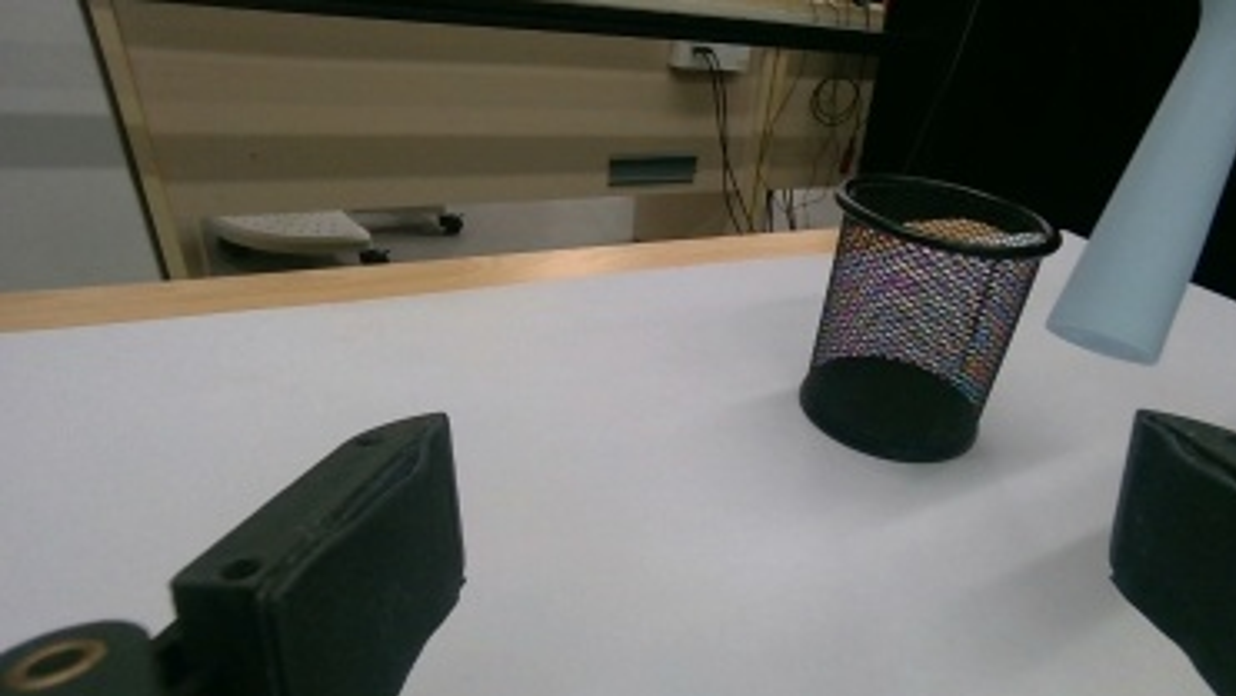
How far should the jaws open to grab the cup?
The cup has a width of 75 mm.
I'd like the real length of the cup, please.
Along its longest axis, the cup measures 124 mm.
